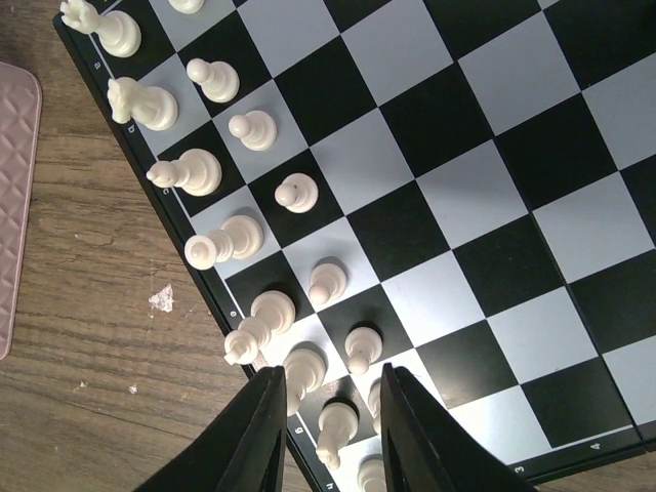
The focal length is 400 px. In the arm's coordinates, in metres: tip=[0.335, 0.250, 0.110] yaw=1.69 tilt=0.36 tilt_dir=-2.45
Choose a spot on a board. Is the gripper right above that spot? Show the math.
Board: at (473, 135)
Where the gripper would land: (368, 303)
Gap right in the picture ≈ 0.038 m
Gap up in the picture ≈ 0.068 m
Picture right, in the arm's axes = (cos(yaw), sin(yaw)) = (cos(1.69), sin(1.69)) = (-0.119, 0.993)
Picture up, in the arm's axes = (-sin(yaw), cos(yaw)) = (-0.993, -0.119)
Move = gap right · picture right + gap up · picture up = 0.038 · (-0.119, 0.993) + 0.068 · (-0.993, -0.119) = (-0.072, 0.030) m
Goal = tip + move = (0.335, 0.250) + (-0.072, 0.030) = (0.263, 0.280) m
Distance to move = √((-0.072)² + 0.030²) = 0.078 m
Lined up (within 0.02 m)? 0.078 ≥ 0.02, so no
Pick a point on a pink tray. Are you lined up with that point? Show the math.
Pink tray: at (18, 86)
Where the gripper would land: (368, 303)
Gap right in the picture ≈ -0.172 m
Gap up in the picture ≈ 0.097 m
Picture right, in the arm's axes = (cos(yaw), sin(yaw)) = (cos(1.69), sin(1.69)) = (-0.119, 0.993)
Picture up, in the arm's axes = (-sin(yaw), cos(yaw)) = (-0.993, -0.119)
Move = gap right · picture right + gap up · picture up = -0.172 · (-0.119, 0.993) + 0.097 · (-0.993, -0.119) = (-0.076, -0.182) m
Goal = tip + move = (0.335, 0.250) + (-0.076, -0.182) = (0.259, 0.068) m
Distance to move = √((-0.076)² + (-0.182)²) = 0.197 m
Lined up (within 0.02 m)? 0.197 ≥ 0.02, so no
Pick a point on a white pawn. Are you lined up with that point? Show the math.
White pawn: at (253, 127)
Where the gripper would land: (368, 303)
Gap right in the picture ≈ -0.044 m
Gap up in the picture ≈ 0.071 m
Picture right, in the arm's axes = (cos(yaw), sin(yaw)) = (cos(1.69), sin(1.69)) = (-0.119, 0.993)
Picture up, in the arm's axes = (-sin(yaw), cos(yaw)) = (-0.993, -0.119)
Move = gap right · picture right + gap up · picture up = -0.044 · (-0.119, 0.993) + 0.071 · (-0.993, -0.119) = (-0.065, -0.052) m
Goal = tip + move = (0.335, 0.250) + (-0.065, -0.052) = (0.270, 0.198) m
Distance to move = √((-0.065)² + (-0.052)²) = 0.083 m
Lined up (within 0.02 m)? 0.083 ≥ 0.02, so no
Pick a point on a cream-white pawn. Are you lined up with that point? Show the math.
Cream-white pawn: at (338, 419)
Where the gripper would land: (368, 303)
Gap right in the picture ≈ -0.012 m
Gap up in the picture ≈ -0.051 m
Picture right, in the arm's axes = (cos(yaw), sin(yaw)) = (cos(1.69), sin(1.69)) = (-0.119, 0.993)
Picture up, in the arm's axes = (-sin(yaw), cos(yaw)) = (-0.993, -0.119)
Move = gap right · picture right + gap up · picture up = -0.012 · (-0.119, 0.993) + (-0.051) · (-0.993, -0.119) = (0.052, -0.006) m
Goal = tip + move = (0.335, 0.250) + (0.052, -0.006) = (0.387, 0.244) m
Distance to move = √(0.052² + (-0.006)²) = 0.052 m
Lined up (within 0.02 m)? 0.052 ≥ 0.02, so no
